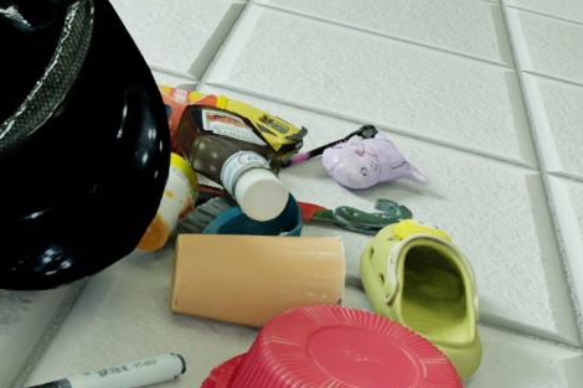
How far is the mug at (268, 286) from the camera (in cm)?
85.2
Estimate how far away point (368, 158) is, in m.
1.13
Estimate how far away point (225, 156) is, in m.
0.92
